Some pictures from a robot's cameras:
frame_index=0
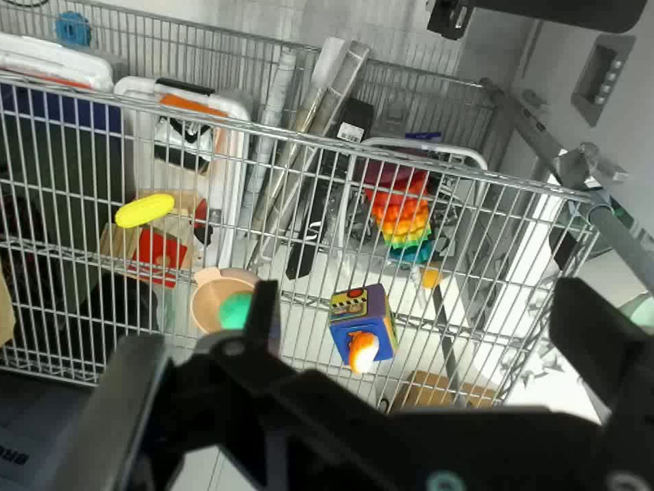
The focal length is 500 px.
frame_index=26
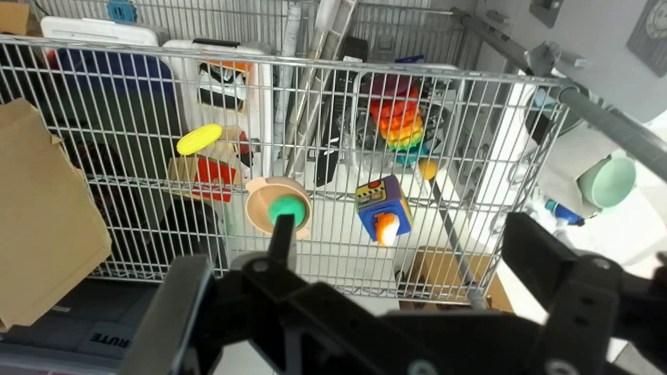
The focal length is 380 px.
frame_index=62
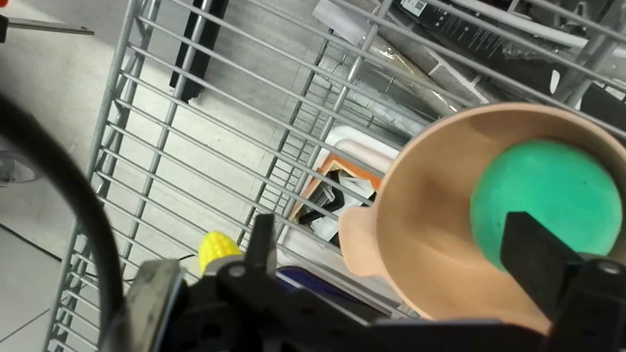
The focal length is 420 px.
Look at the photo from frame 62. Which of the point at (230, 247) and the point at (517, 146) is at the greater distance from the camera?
the point at (230, 247)
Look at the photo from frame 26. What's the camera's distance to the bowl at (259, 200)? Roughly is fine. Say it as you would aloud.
seventy-two centimetres
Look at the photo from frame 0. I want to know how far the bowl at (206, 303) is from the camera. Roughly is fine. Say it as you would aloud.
seventy-four centimetres
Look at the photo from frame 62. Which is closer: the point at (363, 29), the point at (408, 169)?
the point at (408, 169)
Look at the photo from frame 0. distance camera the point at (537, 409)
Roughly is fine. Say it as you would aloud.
ten centimetres
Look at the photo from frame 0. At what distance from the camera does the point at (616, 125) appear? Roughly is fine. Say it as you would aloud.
seventy-six centimetres
